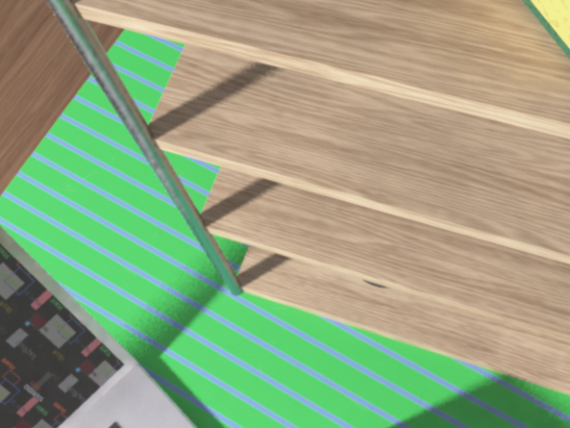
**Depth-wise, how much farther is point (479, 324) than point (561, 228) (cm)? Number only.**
28

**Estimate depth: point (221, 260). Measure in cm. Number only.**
78

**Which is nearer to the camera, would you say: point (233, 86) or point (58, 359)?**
point (233, 86)

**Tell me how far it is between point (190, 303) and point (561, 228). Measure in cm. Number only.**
42

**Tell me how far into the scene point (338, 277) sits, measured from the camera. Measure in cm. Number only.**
84

